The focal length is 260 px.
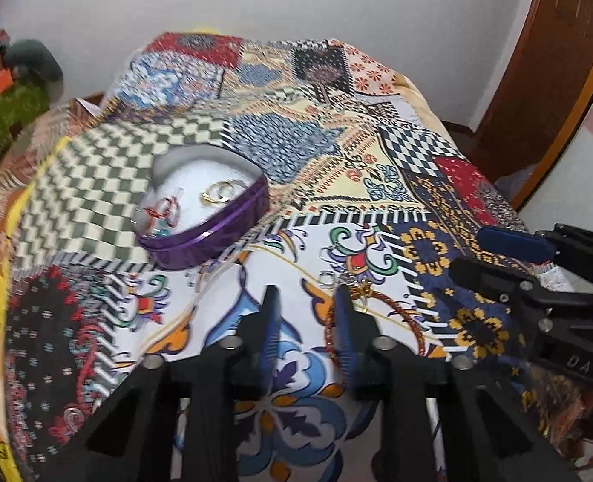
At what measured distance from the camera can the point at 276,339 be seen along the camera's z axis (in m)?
0.10

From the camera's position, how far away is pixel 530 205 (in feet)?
2.85

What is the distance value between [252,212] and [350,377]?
13.3cm

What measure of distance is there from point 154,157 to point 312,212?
17.1cm

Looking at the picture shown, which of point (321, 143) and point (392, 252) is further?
point (321, 143)

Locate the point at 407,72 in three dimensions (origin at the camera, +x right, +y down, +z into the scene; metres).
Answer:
(0.709, -1.078, 1.320)

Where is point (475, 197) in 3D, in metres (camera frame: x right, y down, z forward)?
(0.226, -0.052, 0.273)

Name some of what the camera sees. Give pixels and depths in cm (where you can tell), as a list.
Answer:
- red braided bracelet (398, 309)
- patchwork bedspread (291, 145): 26.8 cm
- purple heart-shaped tin (206, 226): 15.3 cm
- small silver ring (327, 279)

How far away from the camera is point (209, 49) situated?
1.599 ft

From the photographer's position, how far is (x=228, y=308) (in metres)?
0.13

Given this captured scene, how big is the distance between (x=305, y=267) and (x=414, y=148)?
24.9 centimetres

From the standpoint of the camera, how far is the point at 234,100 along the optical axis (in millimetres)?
387

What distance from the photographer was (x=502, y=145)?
1357 mm

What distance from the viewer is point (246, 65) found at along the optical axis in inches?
20.40

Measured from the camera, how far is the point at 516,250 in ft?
0.41

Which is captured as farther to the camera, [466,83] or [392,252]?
[466,83]

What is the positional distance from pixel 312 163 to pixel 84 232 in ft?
0.66

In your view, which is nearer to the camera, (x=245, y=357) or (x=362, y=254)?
(x=245, y=357)
